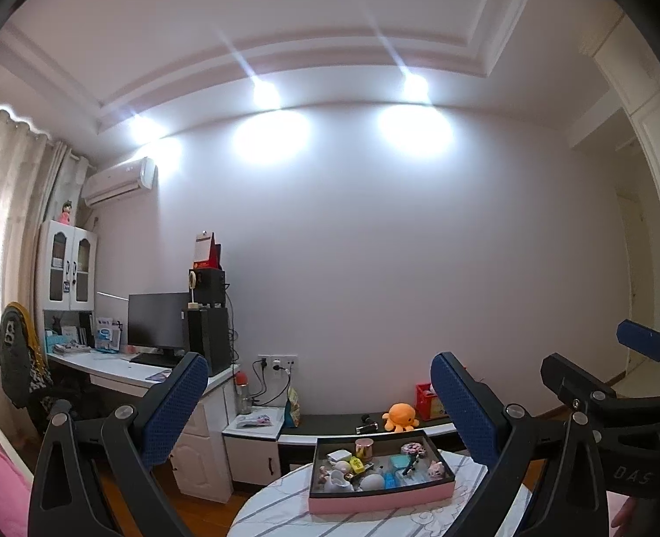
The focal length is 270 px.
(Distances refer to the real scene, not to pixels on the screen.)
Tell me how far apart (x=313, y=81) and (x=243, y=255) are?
4.258 ft

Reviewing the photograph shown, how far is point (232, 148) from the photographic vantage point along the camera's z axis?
1.769 metres

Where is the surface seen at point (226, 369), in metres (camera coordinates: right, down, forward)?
(-0.597, 0.581, 1.399)

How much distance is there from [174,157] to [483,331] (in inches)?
103.66

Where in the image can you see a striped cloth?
(280, 526)

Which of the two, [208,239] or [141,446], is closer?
[141,446]

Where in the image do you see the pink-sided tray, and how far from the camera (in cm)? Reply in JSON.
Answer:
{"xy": [381, 500], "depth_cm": 34.6}

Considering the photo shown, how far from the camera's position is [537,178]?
65.33 inches

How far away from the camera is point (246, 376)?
144.5 cm

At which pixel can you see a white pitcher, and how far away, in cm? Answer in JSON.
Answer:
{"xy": [338, 481], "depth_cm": 41.2}

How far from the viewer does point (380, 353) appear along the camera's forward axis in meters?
1.537

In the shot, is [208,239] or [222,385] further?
[208,239]

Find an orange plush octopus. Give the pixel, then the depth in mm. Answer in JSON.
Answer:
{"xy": [400, 417], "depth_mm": 1203}

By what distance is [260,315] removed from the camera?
5.217 feet

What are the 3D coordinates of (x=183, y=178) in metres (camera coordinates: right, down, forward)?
(-1.106, -0.698, 1.757)

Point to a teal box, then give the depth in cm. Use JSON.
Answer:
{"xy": [400, 461], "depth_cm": 46.6}

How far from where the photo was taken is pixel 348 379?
1.520 m

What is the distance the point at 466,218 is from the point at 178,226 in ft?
6.575

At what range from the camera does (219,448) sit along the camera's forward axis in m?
1.065

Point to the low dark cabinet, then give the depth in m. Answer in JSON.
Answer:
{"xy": [324, 423], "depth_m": 1.359}

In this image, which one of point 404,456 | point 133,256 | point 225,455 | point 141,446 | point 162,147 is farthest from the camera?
point 162,147

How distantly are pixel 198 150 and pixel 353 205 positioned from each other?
4.249 ft

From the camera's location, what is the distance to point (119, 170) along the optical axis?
63.66 inches
